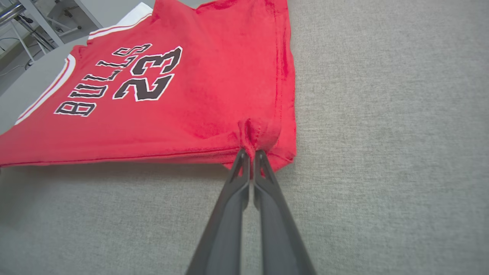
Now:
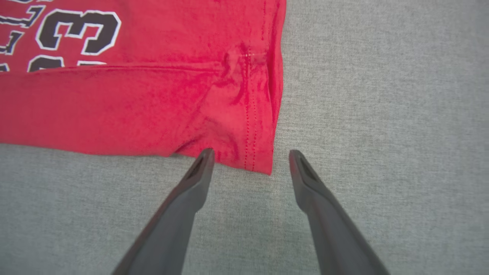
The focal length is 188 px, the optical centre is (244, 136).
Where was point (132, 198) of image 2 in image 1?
[175, 195]
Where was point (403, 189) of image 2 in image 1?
[438, 175]
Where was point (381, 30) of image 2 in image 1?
[381, 50]
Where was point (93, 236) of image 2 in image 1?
[138, 232]
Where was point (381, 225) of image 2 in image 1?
[423, 214]
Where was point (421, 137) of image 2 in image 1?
[443, 125]
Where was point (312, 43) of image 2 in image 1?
[322, 67]
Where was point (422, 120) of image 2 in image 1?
[440, 111]
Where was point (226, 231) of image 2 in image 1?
[257, 224]
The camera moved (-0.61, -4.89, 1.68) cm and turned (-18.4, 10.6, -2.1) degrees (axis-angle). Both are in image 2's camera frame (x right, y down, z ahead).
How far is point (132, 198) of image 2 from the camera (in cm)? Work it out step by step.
In image 1: (175, 195)
Lens distortion: small
Without the rotation = (175, 195) rotated by (18.4, -10.6, 2.1) degrees = (135, 132)
Disparity in y = 132 − 198 = -66 px
Pixels from centre = 132 − 136 = -4 px
Depth = (focal length × move down − pixels from centre × move ahead) / disparity = (188 × (-4.89) − (-4) × 1.68) / (-66) = (-919.32 − (-6.72)) / (-66) = -912.6 / (-66) = 13.8 cm
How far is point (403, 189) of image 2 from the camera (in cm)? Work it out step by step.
In image 1: (438, 175)
Lens distortion: too large to triangulate
Depth by eye ≈ 12.6 cm
